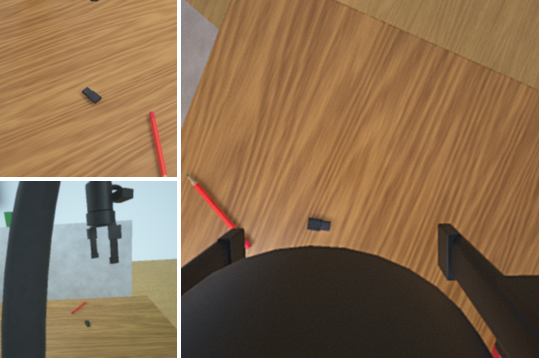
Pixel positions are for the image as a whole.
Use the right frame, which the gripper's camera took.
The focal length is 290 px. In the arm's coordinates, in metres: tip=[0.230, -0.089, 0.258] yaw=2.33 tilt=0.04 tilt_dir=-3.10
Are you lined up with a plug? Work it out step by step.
Plug: pixel (318, 224)
Going straight down, the gripper lands at: (346, 187)
Error right in the image ≈ -0.038 m
Error up in the image ≈ -0.046 m
Image right, in the arm's axes = (cos(yaw), sin(yaw)) = (cos(2.33), sin(2.33)) = (-0.688, 0.725)
Image up, in the arm's axes = (-sin(yaw), cos(yaw)) = (-0.725, -0.688)
Move = error right × image right + error up × image up = -0.038 × (-0.688, 0.725) + (-0.046) × (-0.725, -0.688) = (0.059, 0.004) m
Target = tip + move = (0.230, -0.089) + (0.059, 0.004) = (0.289, -0.085) m
Distance to move = √(0.059² + 0.004²) = 0.059 m
Lined up (within 0.02 m)? 0.059 ≥ 0.02, so no
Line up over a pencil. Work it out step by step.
Pencil: pixel (215, 207)
Going straight down, the gripper lands at: (346, 187)
Error right in the image ≈ -0.168 m
Error up in the image ≈ -0.019 m
Image right, in the arm's axes = (cos(yaw), sin(yaw)) = (cos(2.33), sin(2.33)) = (-0.688, 0.725)
Image up, in the arm's axes = (-sin(yaw), cos(yaw)) = (-0.725, -0.688)
Move = error right × image right + error up × image up = -0.168 × (-0.688, 0.725) + (-0.019) × (-0.725, -0.688) = (0.129, -0.109) m
Target = tip + move = (0.230, -0.089) + (0.129, -0.109) = (0.359, -0.198) m
Distance to move = √(0.129² + (-0.109)²) = 0.169 m
Already lined up (within 0.02 m)? 0.169 ≥ 0.02, so no
